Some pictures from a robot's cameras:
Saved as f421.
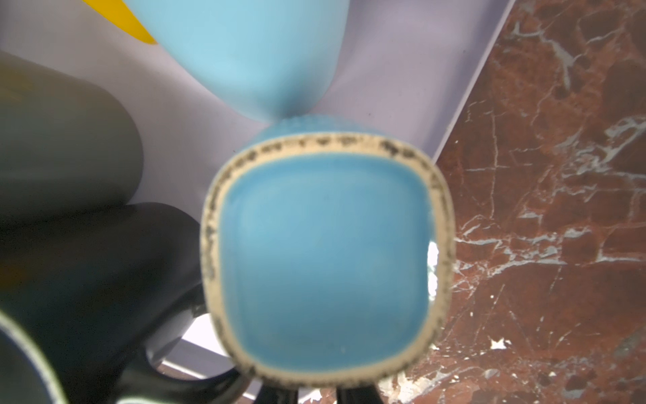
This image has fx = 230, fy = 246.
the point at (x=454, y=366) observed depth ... 172 millimetres
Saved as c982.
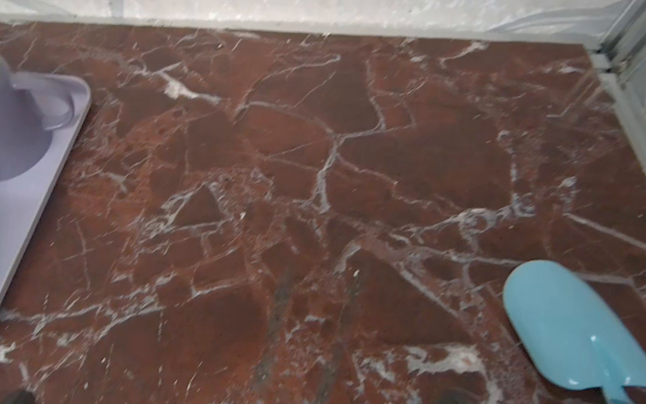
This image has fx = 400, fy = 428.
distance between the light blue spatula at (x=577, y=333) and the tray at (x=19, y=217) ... 437 millimetres
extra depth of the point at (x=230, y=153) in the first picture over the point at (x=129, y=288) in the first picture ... 54 millimetres
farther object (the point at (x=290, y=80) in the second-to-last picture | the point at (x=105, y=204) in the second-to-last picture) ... The point at (x=105, y=204) in the second-to-last picture
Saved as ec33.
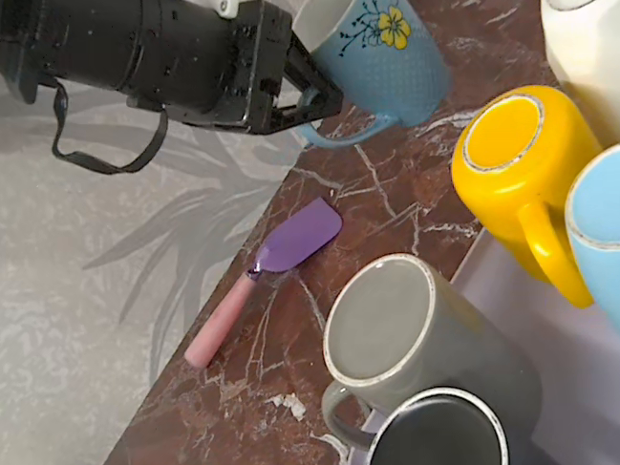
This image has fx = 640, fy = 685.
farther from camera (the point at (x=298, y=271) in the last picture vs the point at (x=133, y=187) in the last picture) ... The point at (x=133, y=187) in the last picture
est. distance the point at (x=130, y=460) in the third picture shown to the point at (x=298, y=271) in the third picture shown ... 255 millimetres
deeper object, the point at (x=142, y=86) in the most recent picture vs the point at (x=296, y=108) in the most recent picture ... The point at (x=296, y=108) in the most recent picture
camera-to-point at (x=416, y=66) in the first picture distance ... 138 millimetres
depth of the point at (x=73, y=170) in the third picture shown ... 689 millimetres
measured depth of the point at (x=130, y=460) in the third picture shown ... 660 millimetres
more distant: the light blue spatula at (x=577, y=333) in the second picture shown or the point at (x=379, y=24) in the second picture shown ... The point at (x=379, y=24) in the second picture shown
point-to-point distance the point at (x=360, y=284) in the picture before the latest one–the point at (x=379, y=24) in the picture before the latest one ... 330 millimetres
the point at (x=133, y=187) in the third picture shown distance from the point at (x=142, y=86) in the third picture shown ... 377 millimetres
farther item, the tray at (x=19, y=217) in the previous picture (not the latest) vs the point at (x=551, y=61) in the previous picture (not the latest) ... The point at (x=551, y=61) in the previous picture (not the latest)
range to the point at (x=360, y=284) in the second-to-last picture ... 328 millimetres
